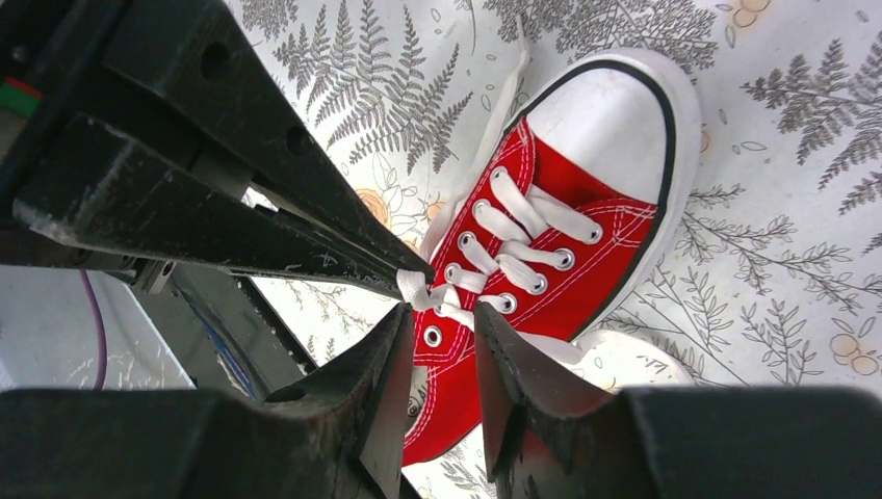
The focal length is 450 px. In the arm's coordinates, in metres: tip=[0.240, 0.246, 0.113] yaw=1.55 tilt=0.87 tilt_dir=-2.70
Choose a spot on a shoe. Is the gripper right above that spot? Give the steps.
Shoe: pixel (549, 239)
Spot straight below the gripper: (506, 281)
Error right in the image ~ 0.018 m
Error up in the image ~ 0.019 m
Image right, in the arm's axes = (cos(yaw), sin(yaw)) = (cos(1.55), sin(1.55)) = (0.021, 1.000)
Image up, in the arm's axes = (-sin(yaw), cos(yaw)) = (-1.000, 0.021)
Move = error right * image right + error up * image up = 0.018 * (0.021, 1.000) + 0.019 * (-1.000, 0.021) = (-0.019, 0.018) m
Goal = tip + move = (0.240, 0.246) + (-0.019, 0.018) = (0.221, 0.264) m
Distance to move = sqrt((-0.019)**2 + 0.018**2) = 0.026 m
Lined up (within 0.02 m)? 0.026 >= 0.02, so no
